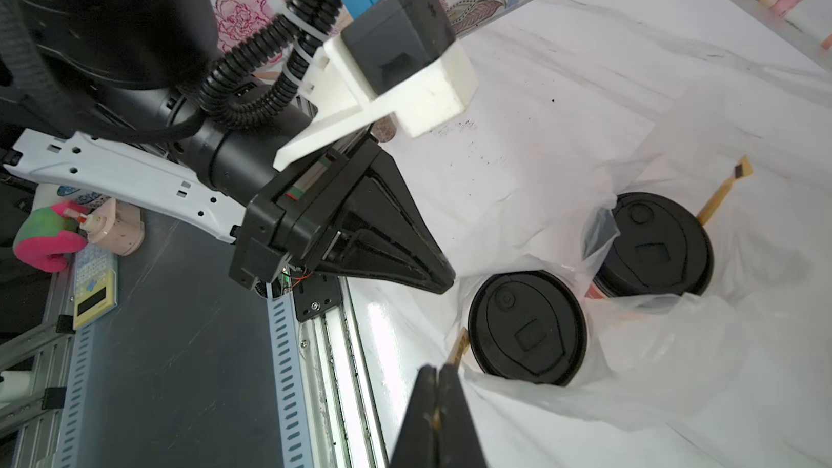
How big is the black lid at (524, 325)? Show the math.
Actual size: about 8.4 cm
Edge pixels: (468, 321), (585, 331)
Apparent size = sqrt((585 - 468)^2 + (331 - 321)^2) = 117 px
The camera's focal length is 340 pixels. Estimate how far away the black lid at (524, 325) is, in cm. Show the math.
Distance from the camera = focal length * actual size / apparent size = 340 * 8.4 / 117 = 24.4 cm
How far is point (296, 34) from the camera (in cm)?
12.6
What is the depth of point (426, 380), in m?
0.086
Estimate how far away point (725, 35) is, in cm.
50.8
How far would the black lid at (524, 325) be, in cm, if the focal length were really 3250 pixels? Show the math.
Distance from the camera = focal length * actual size / apparent size = 3250 * 8.4 / 117 = 233.3 cm
